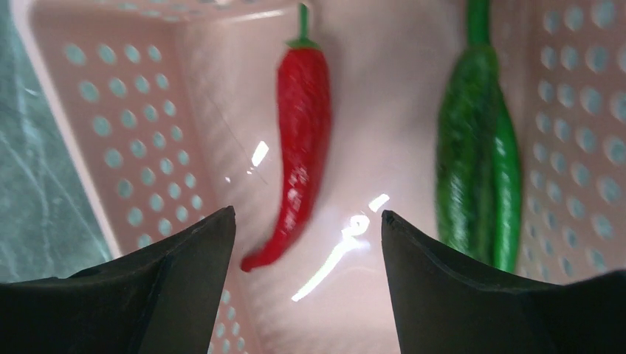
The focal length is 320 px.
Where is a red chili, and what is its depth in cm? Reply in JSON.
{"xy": [305, 116], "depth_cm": 16.7}
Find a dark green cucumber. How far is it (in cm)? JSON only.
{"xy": [468, 112], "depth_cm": 14.1}
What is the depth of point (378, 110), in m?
0.182
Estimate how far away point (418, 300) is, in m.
0.090
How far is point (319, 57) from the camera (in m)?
0.162
